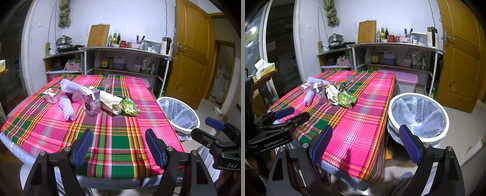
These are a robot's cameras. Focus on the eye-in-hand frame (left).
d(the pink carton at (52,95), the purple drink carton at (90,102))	18.1 cm.
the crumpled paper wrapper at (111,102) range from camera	25.3 cm.
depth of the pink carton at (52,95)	26.8 cm.
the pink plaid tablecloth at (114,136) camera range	19.8 cm.
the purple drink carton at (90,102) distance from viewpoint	21.8 cm.
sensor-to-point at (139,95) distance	38.2 cm.
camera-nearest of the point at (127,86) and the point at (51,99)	The point at (51,99).
